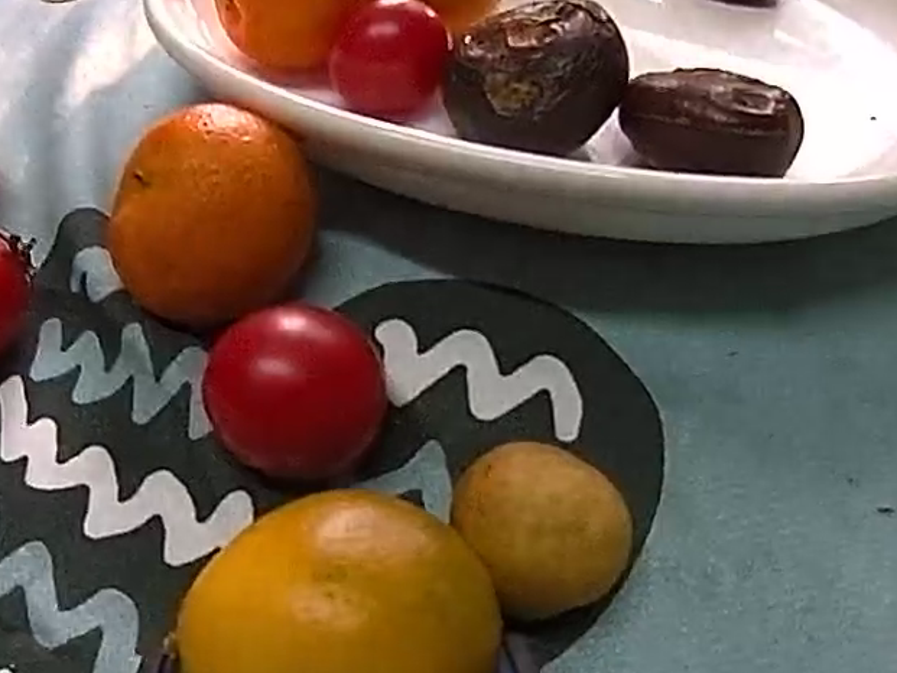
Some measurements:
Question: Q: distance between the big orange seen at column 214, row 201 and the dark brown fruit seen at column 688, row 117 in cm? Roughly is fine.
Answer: About 10 cm.

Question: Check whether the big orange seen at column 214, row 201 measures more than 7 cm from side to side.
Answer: No.

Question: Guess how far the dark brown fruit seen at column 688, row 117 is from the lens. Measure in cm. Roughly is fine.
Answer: About 18 cm.

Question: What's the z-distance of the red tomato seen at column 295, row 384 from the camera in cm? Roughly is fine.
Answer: About 14 cm.

